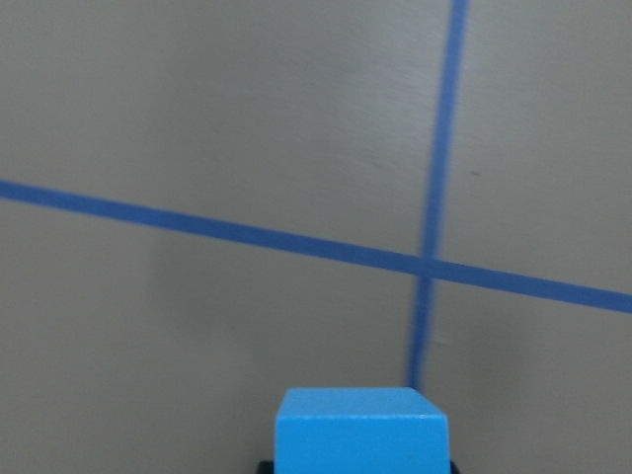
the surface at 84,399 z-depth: 253 mm
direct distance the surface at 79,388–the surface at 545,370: 258 mm
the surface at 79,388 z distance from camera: 254 mm
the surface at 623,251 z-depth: 256 mm
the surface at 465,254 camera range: 258 mm
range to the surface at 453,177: 264 mm
